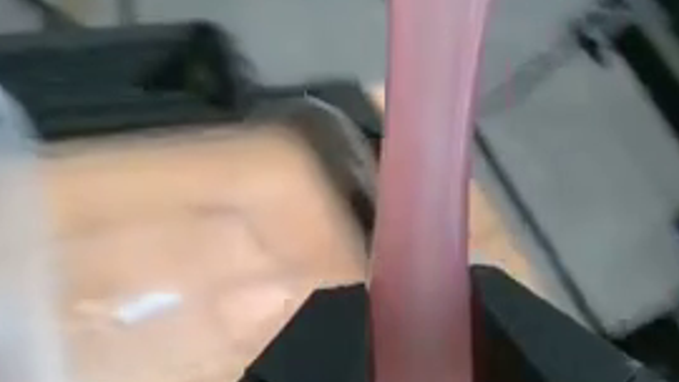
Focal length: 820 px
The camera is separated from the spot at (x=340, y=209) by 61.5 cm.
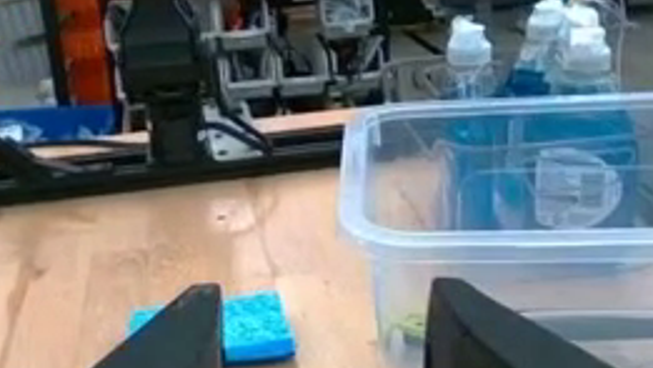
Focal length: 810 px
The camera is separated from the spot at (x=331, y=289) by 58.7 cm.
